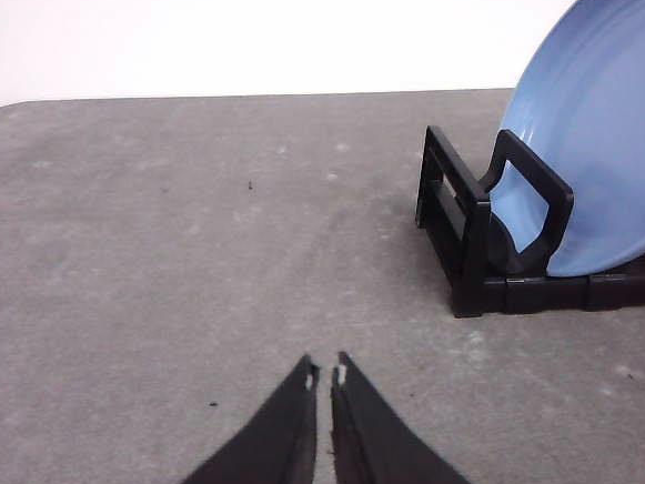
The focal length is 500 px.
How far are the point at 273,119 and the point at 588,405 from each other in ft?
1.568

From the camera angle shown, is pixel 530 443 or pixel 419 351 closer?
pixel 530 443

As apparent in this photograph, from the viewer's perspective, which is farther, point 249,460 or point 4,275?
point 4,275

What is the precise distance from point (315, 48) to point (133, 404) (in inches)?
21.94

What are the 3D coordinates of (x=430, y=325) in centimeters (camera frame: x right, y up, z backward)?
(6.5, -5.1, -30.3)

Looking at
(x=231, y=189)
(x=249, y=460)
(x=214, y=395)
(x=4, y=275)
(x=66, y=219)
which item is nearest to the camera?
(x=249, y=460)

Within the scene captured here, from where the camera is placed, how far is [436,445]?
0.233 metres

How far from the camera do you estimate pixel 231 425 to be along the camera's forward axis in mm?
244

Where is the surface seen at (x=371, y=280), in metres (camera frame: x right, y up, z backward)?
(0.033, -0.026, -0.343)

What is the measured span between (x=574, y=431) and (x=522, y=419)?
0.024 metres

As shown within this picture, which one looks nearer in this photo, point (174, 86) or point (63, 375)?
point (63, 375)

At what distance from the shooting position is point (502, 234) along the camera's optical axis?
0.342m

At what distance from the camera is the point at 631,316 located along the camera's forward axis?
0.308 meters

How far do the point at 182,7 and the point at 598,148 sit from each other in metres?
0.535

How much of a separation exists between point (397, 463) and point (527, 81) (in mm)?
380

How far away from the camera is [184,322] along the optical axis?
0.309 m

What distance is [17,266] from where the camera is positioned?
361 mm

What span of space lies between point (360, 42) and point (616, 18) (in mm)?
400

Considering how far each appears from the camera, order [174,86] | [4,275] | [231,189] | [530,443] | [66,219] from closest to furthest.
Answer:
1. [530,443]
2. [4,275]
3. [66,219]
4. [231,189]
5. [174,86]

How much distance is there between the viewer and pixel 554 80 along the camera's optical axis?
0.378 m

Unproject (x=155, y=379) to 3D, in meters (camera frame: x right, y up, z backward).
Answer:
(-0.089, -0.073, -0.270)

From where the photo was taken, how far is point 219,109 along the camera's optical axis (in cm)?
65.9

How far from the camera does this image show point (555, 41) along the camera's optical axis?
37.0 cm
